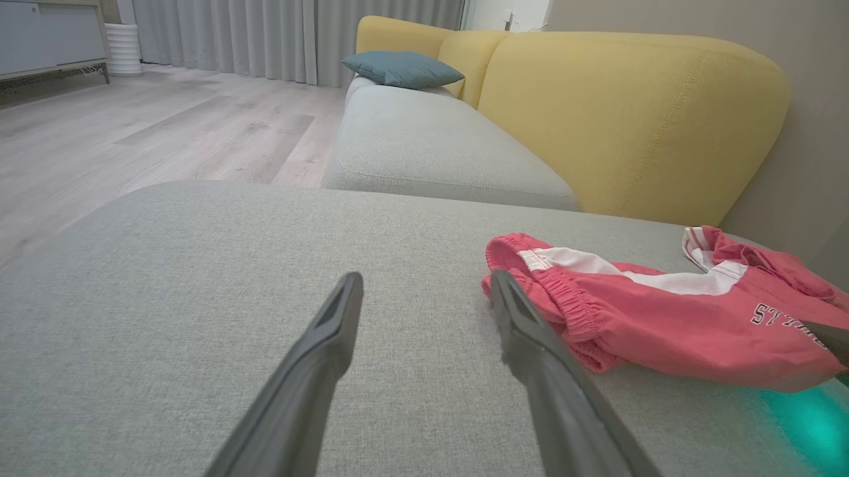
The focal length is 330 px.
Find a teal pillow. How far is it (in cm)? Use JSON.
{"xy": [411, 70], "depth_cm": 157.8}
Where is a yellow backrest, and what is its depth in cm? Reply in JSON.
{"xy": [647, 111], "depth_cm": 61.9}
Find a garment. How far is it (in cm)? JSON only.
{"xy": [708, 325], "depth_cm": 22.8}
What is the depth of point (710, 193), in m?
0.670
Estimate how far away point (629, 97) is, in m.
0.663
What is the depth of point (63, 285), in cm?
23.8
